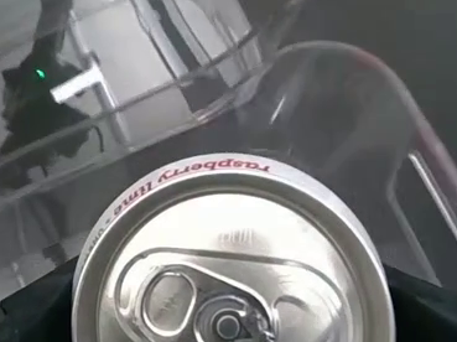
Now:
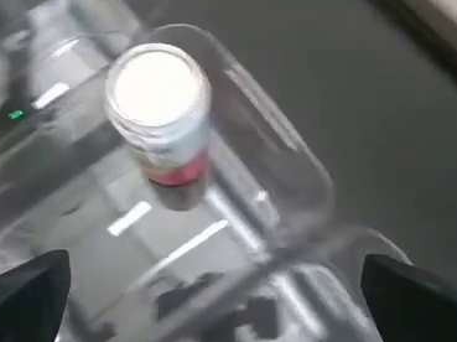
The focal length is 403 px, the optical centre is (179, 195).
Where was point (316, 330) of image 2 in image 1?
out of view
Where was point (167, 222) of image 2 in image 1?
hidden
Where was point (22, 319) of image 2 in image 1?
on the gripper
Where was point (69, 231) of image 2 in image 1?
hidden
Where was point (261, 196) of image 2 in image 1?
hidden
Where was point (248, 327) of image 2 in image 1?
out of view
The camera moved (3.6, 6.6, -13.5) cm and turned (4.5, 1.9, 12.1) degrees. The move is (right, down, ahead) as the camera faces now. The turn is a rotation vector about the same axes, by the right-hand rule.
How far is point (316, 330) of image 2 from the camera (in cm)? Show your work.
In image 1: out of view, so can't triangulate
Depth by eye ≈ 32.0 cm
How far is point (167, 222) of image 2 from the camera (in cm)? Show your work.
In image 1: hidden, so can't triangulate
Depth by eye ≈ 34.9 cm
